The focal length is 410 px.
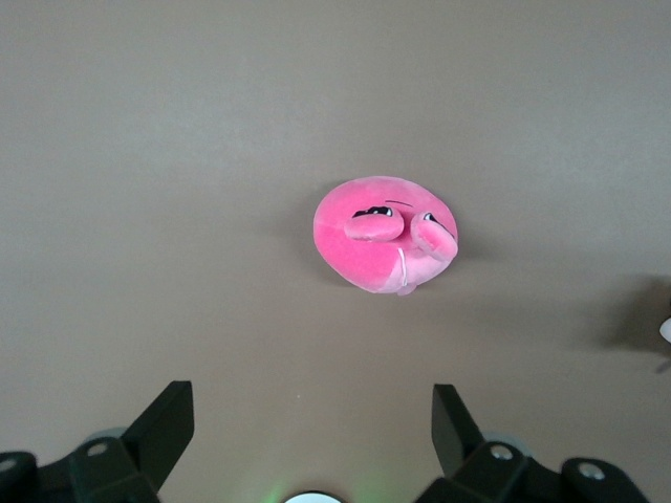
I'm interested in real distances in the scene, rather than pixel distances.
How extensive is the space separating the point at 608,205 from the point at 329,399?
19.74 inches

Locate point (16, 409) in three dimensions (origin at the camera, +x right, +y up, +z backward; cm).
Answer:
(-53.7, -25.5, -67.1)

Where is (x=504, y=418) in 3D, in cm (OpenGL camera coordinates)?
(25.9, -25.4, -63.0)

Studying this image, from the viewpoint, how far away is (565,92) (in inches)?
21.62

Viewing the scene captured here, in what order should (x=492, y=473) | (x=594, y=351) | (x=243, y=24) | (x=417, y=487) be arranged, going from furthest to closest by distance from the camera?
(x=417, y=487)
(x=594, y=351)
(x=243, y=24)
(x=492, y=473)

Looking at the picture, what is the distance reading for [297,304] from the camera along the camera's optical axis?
61.4cm

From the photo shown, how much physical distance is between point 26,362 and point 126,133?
1.342 ft

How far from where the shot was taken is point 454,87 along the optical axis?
554 mm

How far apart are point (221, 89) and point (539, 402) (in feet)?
2.186

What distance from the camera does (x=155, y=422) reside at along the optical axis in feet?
0.400

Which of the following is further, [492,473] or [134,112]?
[134,112]

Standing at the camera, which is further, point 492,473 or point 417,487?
point 417,487

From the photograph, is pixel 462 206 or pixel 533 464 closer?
pixel 533 464

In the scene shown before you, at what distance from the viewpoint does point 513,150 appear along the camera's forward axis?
56.5 cm

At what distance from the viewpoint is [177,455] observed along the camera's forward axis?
13.8 centimetres

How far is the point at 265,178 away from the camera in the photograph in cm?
58.8

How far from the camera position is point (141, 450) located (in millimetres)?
116

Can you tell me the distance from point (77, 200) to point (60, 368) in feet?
0.907

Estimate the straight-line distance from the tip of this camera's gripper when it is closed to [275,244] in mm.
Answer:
452

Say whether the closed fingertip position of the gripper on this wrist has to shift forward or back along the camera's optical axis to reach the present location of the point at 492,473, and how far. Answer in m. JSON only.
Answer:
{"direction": "back", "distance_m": 0.067}

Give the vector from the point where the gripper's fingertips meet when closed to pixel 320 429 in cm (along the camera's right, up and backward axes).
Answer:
(-1.9, -21.5, -48.3)

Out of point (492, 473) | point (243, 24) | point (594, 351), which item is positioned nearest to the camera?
point (492, 473)

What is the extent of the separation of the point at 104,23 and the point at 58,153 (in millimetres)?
198

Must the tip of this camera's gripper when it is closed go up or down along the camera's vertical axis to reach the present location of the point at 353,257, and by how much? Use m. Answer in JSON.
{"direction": "up", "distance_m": 0.061}

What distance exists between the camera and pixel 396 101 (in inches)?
22.07

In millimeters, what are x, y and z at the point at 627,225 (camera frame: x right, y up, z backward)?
(414, 43, -577)

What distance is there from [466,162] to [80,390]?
0.703 meters
